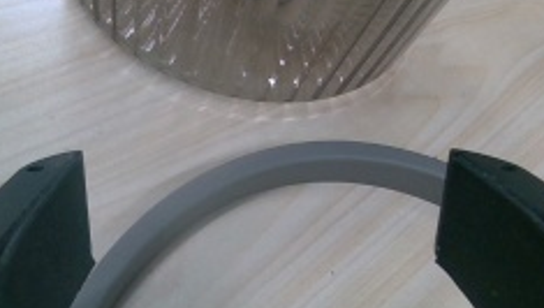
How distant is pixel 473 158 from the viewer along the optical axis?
0.323ft

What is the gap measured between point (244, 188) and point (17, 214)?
0.109 meters

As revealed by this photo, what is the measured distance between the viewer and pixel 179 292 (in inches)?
6.04

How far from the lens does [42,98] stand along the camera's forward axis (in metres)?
0.173

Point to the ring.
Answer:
(130, 255)

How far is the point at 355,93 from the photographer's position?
224 millimetres

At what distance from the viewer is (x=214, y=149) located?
185 millimetres

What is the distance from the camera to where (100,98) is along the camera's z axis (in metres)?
0.181

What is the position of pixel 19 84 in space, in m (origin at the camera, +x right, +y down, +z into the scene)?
(-0.092, -0.025, 0.174)

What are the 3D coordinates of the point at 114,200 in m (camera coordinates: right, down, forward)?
(-0.052, 0.015, 0.162)

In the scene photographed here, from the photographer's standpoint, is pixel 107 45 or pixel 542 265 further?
pixel 107 45

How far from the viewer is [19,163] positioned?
0.158 metres

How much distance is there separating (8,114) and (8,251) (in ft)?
0.389

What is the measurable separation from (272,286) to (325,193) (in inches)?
1.68

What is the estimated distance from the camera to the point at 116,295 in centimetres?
14.5

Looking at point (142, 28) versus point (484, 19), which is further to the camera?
point (484, 19)

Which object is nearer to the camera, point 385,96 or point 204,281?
point 204,281
